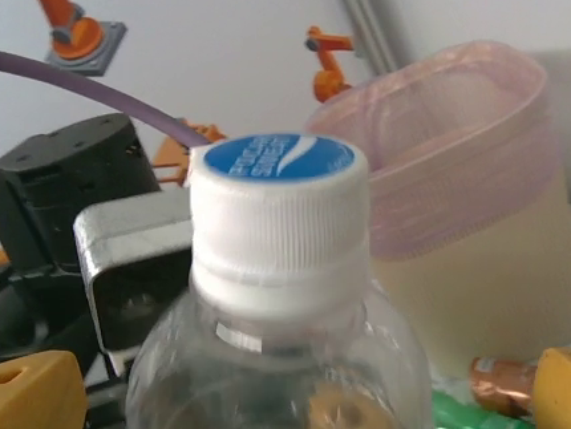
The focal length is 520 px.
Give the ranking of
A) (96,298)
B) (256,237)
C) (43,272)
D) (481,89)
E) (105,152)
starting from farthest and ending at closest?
(481,89) → (43,272) → (105,152) → (96,298) → (256,237)

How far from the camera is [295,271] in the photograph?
3.22 inches

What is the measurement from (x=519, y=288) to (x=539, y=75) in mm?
214

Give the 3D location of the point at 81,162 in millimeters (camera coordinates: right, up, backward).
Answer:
(-80, 21, -208)

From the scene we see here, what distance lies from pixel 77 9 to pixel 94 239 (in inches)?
25.38

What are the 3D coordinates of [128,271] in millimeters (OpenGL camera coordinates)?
(-40, -14, -136)

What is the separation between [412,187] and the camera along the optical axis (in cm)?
45.4

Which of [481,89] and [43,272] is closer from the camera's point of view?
[43,272]

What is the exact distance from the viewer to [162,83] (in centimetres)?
74.6

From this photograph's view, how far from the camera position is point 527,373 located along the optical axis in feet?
1.67

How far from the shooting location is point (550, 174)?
0.48m

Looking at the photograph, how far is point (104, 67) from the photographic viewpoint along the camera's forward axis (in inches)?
27.83

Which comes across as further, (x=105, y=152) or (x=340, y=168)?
(x=105, y=152)

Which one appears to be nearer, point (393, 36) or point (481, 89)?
point (481, 89)

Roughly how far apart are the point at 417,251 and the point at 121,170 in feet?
1.14

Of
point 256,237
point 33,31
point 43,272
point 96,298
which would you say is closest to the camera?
point 256,237

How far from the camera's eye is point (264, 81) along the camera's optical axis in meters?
0.82

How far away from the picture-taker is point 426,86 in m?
0.65

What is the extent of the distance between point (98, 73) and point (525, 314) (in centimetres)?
60.6

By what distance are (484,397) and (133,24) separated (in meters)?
0.63

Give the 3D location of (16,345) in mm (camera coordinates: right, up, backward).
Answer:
(-123, -60, -246)

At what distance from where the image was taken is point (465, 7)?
0.73 meters

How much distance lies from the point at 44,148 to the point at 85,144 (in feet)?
0.08
